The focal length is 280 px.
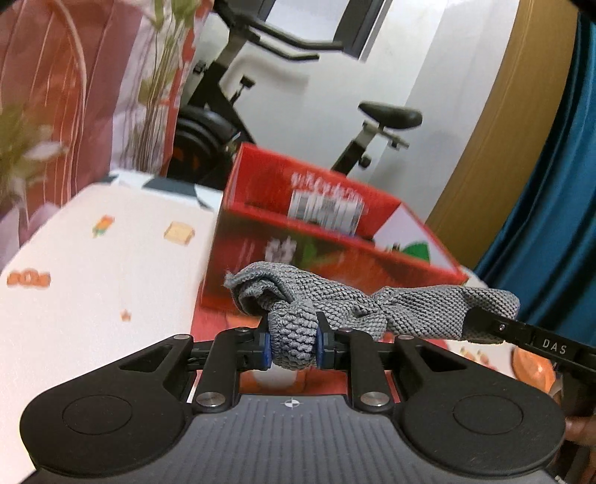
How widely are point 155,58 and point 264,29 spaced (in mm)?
304

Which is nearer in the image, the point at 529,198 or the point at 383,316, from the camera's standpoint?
the point at 383,316

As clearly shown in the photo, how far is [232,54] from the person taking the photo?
0.74 metres

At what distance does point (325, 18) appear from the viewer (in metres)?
0.99

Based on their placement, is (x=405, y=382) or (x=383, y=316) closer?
(x=405, y=382)

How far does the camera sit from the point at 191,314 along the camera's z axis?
28.0 centimetres

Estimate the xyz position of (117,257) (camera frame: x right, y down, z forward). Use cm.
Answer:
(-21.6, 0.8, 29.6)

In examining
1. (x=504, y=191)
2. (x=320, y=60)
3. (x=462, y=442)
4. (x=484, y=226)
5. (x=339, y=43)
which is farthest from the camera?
(x=320, y=60)

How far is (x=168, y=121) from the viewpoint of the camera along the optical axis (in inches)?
26.75

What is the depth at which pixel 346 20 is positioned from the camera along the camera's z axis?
100.2cm

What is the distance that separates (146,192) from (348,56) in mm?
1086

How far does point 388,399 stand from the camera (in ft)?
0.19

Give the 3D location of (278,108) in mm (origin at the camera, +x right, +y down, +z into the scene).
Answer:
(-65, -632, 1119)

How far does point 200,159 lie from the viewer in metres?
0.92

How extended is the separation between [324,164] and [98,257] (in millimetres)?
1153

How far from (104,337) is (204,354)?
194 millimetres

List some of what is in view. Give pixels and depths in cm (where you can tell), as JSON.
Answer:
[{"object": "grey knitted cloth", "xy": [335, 302], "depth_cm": 15.7}, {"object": "open red cardboard box", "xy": [317, 223]}, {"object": "tabletop", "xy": [93, 298], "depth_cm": 23.7}]

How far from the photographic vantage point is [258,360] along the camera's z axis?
0.310ft
